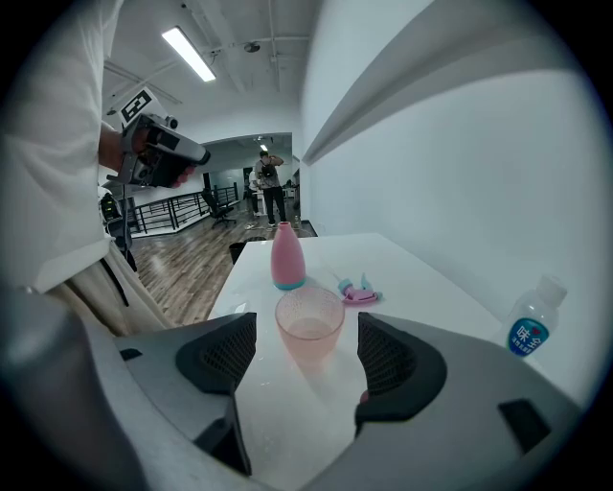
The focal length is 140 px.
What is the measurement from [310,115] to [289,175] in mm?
4236

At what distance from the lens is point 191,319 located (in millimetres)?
1034

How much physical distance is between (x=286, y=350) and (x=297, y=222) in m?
3.60

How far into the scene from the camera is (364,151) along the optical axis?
2.591 ft

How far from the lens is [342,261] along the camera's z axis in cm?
44.7

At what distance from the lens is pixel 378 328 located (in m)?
0.06

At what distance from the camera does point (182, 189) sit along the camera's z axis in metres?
3.97

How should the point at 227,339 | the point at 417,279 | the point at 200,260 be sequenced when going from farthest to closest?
the point at 200,260 → the point at 417,279 → the point at 227,339

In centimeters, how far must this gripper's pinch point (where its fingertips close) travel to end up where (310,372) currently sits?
14.7

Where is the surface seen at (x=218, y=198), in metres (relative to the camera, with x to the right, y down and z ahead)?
(-3.061, -1.628, 4.686)

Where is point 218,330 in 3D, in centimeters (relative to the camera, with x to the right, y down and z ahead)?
(-4.2, 4.4, 6.0)

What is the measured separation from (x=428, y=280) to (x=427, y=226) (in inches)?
8.25

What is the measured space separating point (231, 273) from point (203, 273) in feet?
5.72

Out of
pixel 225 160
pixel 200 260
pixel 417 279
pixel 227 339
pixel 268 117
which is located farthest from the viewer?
pixel 225 160

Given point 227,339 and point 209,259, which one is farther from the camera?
point 209,259

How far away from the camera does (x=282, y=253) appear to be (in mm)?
306

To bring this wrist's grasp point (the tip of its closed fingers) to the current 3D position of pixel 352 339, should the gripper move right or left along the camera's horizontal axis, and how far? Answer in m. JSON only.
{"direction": "right", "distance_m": 0.089}

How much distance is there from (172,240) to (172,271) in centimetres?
180.1

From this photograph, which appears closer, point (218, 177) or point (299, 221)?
point (299, 221)

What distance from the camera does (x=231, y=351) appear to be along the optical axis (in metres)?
0.06

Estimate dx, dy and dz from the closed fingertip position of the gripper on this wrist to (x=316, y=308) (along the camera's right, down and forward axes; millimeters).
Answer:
(24, 36, 82)

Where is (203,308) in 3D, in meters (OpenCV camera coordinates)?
(-0.971, 0.629, 1.176)

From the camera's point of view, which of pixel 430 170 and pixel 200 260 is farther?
pixel 200 260

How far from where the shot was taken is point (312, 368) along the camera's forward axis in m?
0.17

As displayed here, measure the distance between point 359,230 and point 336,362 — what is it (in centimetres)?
90.2

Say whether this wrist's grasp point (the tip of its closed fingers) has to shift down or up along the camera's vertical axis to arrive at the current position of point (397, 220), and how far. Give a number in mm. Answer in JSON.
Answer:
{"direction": "up", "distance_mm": 157}

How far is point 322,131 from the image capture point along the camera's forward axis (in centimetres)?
122.2
